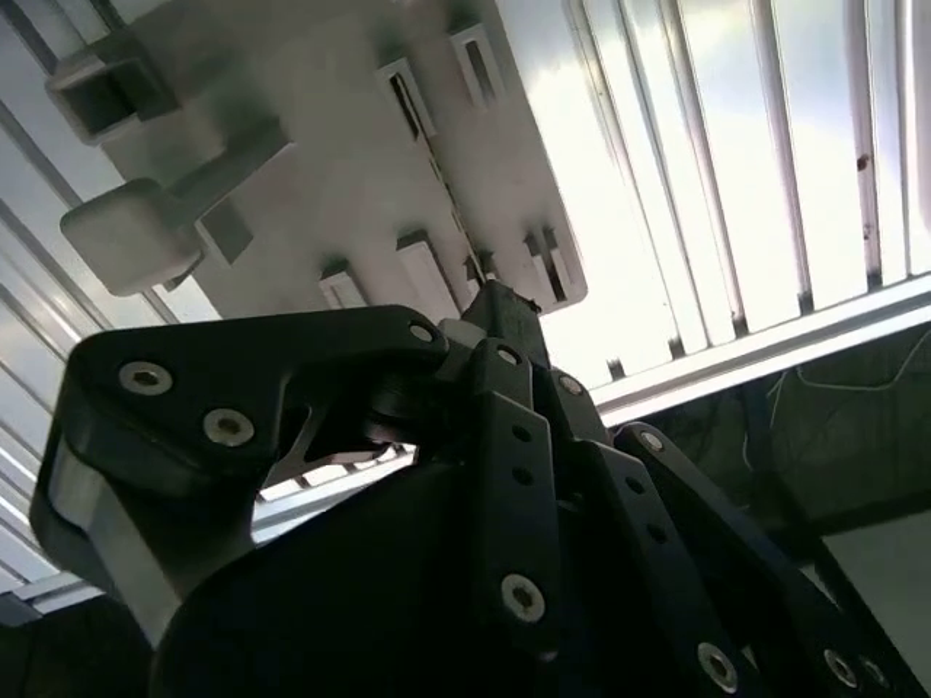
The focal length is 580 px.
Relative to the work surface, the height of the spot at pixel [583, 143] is 0.0 cm.
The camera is 30.1 cm above the work surface.
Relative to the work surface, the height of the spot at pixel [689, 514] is 22.9 cm.
